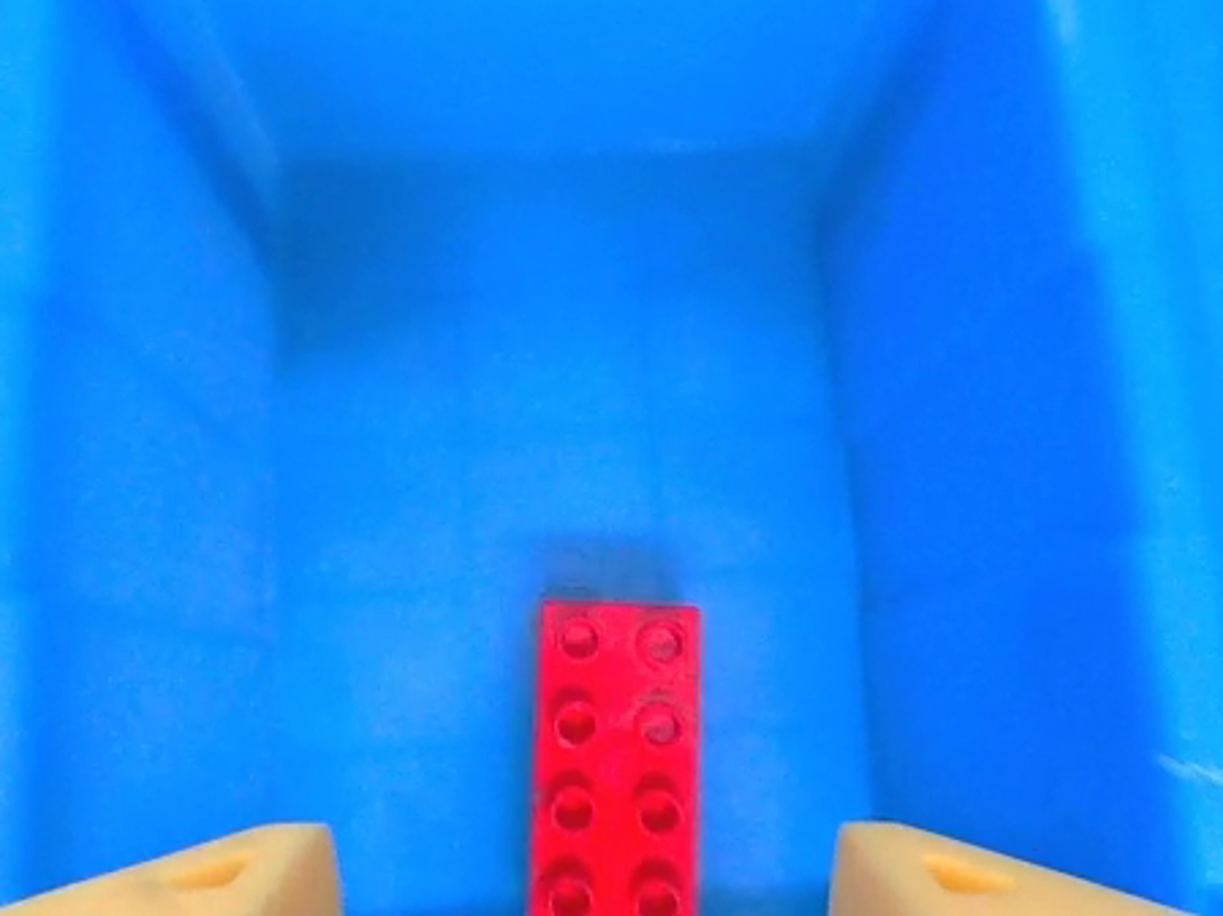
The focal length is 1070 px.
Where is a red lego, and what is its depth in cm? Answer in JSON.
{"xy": [618, 773], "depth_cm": 20.2}
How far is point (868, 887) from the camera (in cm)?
8.1
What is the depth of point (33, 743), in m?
0.12
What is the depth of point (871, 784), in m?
0.22
